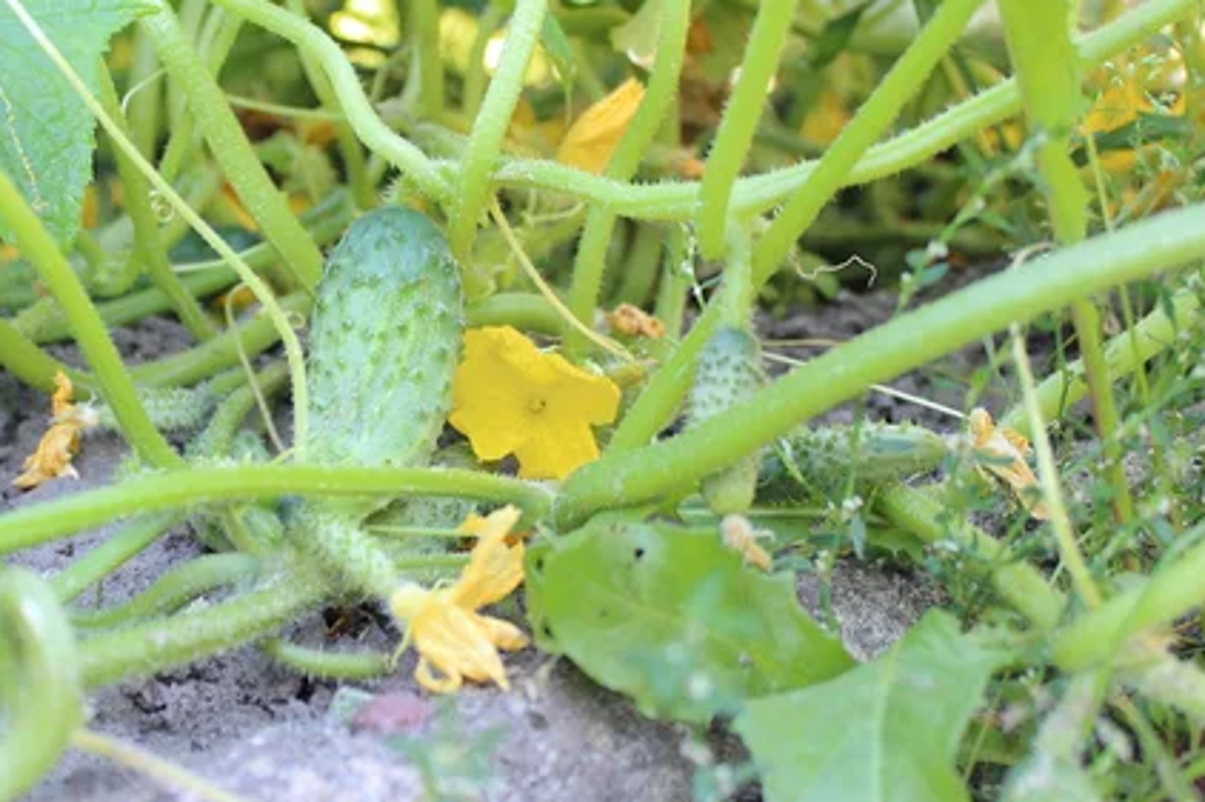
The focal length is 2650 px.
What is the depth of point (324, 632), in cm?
77.2
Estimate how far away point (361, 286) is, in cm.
79.3
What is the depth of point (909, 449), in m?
0.774
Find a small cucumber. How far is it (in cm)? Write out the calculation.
Pixel: (384, 343)
Edges: (364, 463), (406, 209)
Size in the image = √((406 - 364)² + (463 - 209)²) = 257 px
Real size ≈ 7.6 cm
Distance = focal length × real size / size in the image = 2650 × 7.6 / 257 = 78.4 cm
